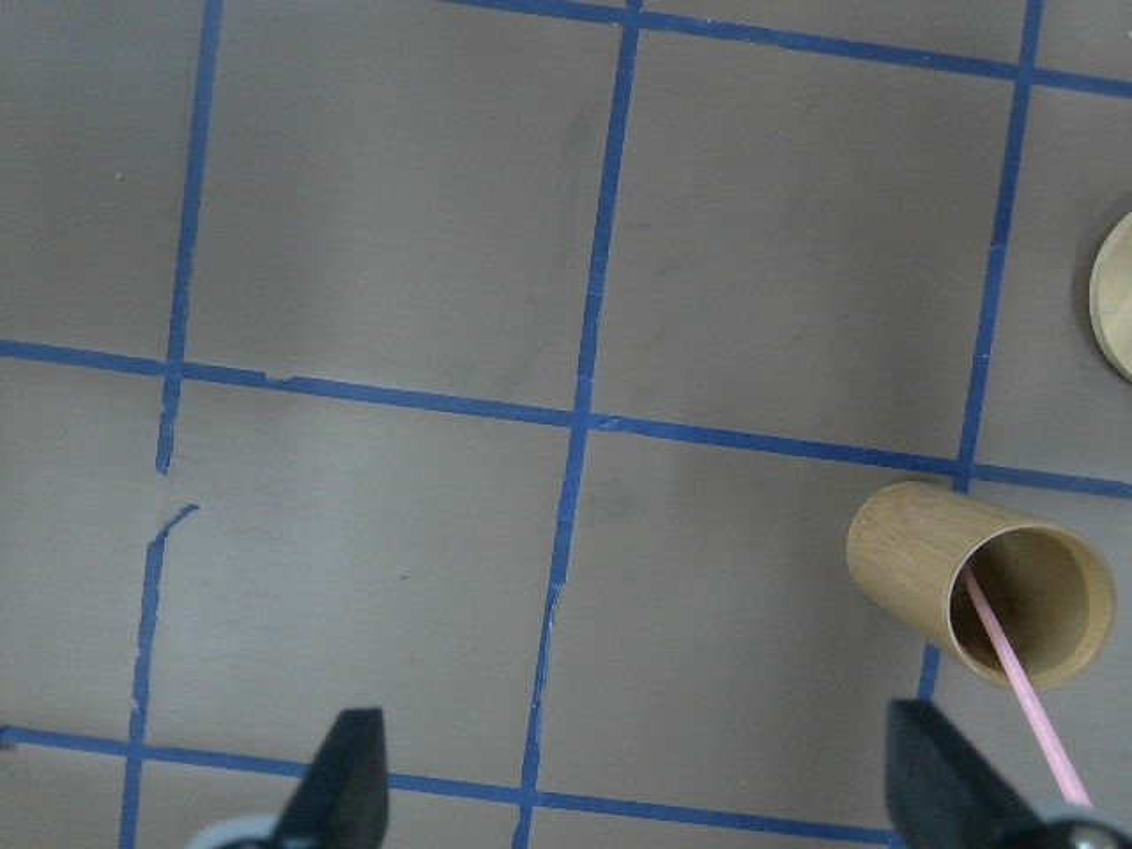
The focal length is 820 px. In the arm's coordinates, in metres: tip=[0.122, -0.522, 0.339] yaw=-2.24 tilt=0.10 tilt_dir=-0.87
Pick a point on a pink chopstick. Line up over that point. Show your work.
Pink chopstick: pixel (1067, 779)
Going straight down, the gripper lands at: (580, 513)
Gap right in the image ≈ 0.195 m
Gap up in the image ≈ -0.095 m
Image right, in the arm's axes = (cos(yaw), sin(yaw)) = (cos(-2.24), sin(-2.24)) = (-0.620, -0.784)
Image up, in the arm's axes = (-sin(yaw), cos(yaw)) = (0.784, -0.620)
Move = gap right × image right + gap up × image up = 0.195 × (-0.620, -0.784) + (-0.095) × (0.784, -0.620) = (-0.195, -0.094) m
New position = tip + move = (0.122, -0.522) + (-0.195, -0.094) = (-0.073, -0.616) m
Distance to move = √((-0.195)² + (-0.094)²) = 0.216 m
Lined up to begin with (within 0.02 m)? 0.216 ≥ 0.02, so no
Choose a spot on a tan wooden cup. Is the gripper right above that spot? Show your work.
Tan wooden cup: pixel (917, 531)
Going straight down, the gripper lands at: (580, 513)
Gap right in the image ≈ 0.174 m
Gap up in the image ≈ -0.004 m
Image right, in the arm's axes = (cos(yaw), sin(yaw)) = (cos(-2.24), sin(-2.24)) = (-0.620, -0.784)
Image up, in the arm's axes = (-sin(yaw), cos(yaw)) = (0.784, -0.620)
Move = gap right × image right + gap up × image up = 0.174 × (-0.620, -0.784) + (-0.004) × (0.784, -0.620) = (-0.111, -0.134) m
New position = tip + move = (0.122, -0.522) + (-0.111, -0.134) = (0.011, -0.656) m
Distance to move = √((-0.111)² + (-0.134)²) = 0.174 m
Lined up (within 0.02 m)? 0.174 ≥ 0.02, so no
